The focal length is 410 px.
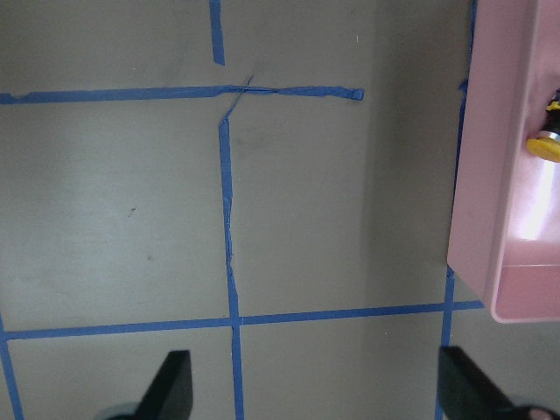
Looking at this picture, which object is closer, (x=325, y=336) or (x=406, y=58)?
(x=406, y=58)

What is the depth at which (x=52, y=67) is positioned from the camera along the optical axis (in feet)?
1.184

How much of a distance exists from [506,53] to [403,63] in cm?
8.8

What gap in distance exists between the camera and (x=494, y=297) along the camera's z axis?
0.334 metres

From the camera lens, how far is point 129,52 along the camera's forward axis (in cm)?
36.2

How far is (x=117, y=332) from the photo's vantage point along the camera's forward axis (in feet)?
1.388

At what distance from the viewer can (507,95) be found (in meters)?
0.321

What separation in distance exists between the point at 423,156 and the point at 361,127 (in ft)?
0.230

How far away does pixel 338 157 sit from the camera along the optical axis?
1.305 feet

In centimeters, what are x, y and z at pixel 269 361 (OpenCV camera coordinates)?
(-1.3, 16.4, 44.3)

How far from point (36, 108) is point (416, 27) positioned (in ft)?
1.167

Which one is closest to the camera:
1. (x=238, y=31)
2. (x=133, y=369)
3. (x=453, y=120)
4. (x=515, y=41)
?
(x=515, y=41)

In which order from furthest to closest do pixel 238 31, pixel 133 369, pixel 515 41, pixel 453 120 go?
pixel 133 369 → pixel 453 120 → pixel 238 31 → pixel 515 41

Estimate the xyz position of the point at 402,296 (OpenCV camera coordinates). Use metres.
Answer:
(0.130, 0.091, 0.437)

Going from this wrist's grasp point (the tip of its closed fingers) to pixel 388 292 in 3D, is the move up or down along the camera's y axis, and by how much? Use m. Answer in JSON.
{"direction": "down", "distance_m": 0.029}

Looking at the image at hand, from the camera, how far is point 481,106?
36.3 centimetres

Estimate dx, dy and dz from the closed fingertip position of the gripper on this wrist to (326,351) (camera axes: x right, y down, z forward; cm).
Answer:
(3.8, 9.6, 28.5)

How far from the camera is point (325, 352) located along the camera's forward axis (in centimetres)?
44.5

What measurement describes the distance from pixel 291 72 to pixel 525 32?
0.188 m

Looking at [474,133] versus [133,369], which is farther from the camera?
[133,369]

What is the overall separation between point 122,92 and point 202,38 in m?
0.088

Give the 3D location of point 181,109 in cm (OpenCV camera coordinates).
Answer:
(-9.2, -9.4, 37.7)

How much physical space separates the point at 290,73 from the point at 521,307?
0.297 metres

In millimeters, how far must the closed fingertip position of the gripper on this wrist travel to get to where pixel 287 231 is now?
254

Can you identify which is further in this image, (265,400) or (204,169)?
(265,400)

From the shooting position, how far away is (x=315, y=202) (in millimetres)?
407

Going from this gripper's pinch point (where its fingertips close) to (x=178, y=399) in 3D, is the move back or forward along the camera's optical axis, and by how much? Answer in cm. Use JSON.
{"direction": "back", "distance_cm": 3.1}
